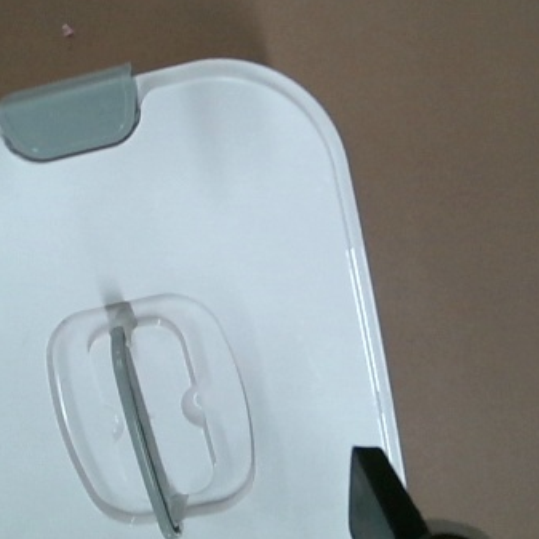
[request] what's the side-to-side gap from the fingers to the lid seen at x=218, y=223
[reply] 1.6 centimetres to the right.
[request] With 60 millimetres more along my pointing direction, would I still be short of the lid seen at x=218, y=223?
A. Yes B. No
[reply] A
